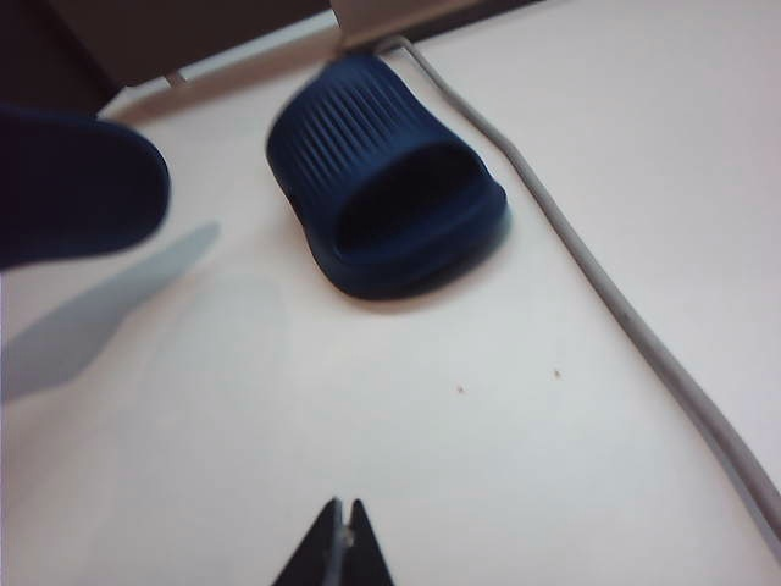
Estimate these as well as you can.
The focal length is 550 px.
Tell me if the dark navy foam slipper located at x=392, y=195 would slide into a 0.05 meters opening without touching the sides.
no
